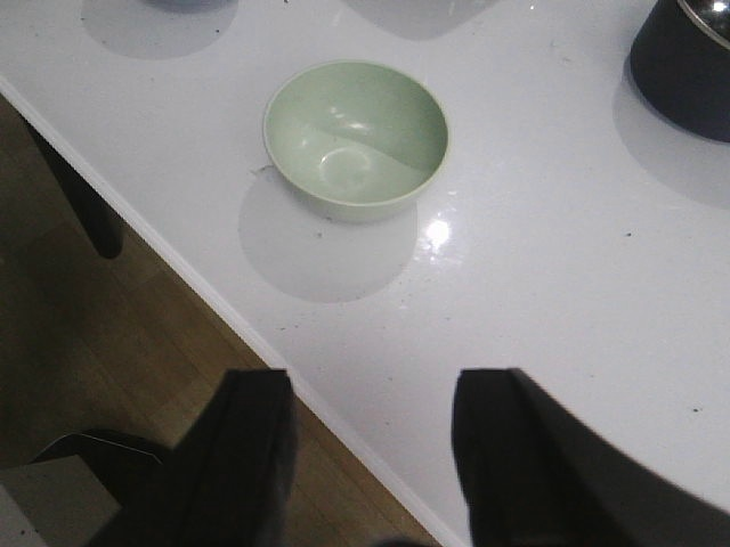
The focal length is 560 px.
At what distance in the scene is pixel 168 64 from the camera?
1.613 ft

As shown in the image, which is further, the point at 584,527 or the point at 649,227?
the point at 649,227

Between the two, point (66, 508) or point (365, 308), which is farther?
point (66, 508)

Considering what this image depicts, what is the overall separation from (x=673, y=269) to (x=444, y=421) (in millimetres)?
222

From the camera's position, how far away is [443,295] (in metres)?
0.407

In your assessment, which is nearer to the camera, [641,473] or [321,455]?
[641,473]

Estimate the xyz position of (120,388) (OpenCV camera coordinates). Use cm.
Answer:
(-47.0, 24.9, 110.3)

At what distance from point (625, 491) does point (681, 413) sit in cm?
36.4

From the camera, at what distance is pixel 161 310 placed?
3.884 ft

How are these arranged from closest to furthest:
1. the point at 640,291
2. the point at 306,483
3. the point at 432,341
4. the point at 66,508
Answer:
the point at 432,341 < the point at 640,291 < the point at 66,508 < the point at 306,483

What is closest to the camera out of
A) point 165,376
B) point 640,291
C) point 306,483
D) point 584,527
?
point 584,527

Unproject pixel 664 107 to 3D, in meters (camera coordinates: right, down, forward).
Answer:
(0.270, -0.136, 0.505)

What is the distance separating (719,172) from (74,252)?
1192mm

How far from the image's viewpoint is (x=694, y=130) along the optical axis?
500mm

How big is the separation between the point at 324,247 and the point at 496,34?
0.964ft

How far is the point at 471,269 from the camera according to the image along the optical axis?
1.377 ft

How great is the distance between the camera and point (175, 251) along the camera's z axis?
1.337 ft

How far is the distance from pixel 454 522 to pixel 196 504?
0.297m

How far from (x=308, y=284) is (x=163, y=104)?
0.675 feet

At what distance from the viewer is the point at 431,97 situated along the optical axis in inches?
16.24

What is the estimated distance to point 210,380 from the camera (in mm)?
1125

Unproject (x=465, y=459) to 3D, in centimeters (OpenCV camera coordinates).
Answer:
(1.9, 3.6, 10.2)

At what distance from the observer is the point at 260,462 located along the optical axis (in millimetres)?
84
